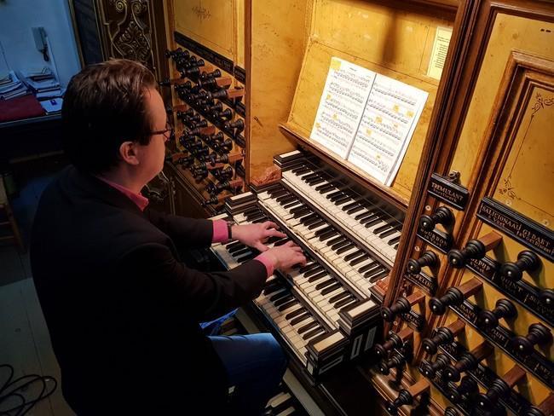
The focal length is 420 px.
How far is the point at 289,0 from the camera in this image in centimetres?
228

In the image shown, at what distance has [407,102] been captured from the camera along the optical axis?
190 cm

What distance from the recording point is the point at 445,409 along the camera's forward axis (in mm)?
1724

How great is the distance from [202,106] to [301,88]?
0.82 metres

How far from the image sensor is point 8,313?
3516mm

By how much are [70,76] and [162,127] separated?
15.6 feet

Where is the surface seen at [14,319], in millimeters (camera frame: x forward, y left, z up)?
(3463, 2156, -912)

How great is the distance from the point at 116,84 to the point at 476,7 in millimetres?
1103

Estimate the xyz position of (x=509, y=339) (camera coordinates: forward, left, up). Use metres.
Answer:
(1.38, -0.76, -0.43)

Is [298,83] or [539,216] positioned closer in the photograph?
[539,216]

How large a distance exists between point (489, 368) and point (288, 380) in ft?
4.24

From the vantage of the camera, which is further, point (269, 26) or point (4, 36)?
point (4, 36)

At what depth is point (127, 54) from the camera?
3.50m

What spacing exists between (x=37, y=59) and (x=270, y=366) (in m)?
4.99

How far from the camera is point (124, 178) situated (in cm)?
148

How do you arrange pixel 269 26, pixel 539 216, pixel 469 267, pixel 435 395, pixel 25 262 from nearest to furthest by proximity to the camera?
pixel 539 216 → pixel 469 267 → pixel 435 395 → pixel 269 26 → pixel 25 262

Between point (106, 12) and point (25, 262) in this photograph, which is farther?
point (25, 262)

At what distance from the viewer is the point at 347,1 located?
210cm

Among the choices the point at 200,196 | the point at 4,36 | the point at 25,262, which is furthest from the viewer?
the point at 4,36

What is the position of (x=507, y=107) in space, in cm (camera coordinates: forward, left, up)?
(122, -66, 29)

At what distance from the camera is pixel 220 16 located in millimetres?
2574

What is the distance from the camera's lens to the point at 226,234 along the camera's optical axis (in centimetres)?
227

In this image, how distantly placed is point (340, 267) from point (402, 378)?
57cm
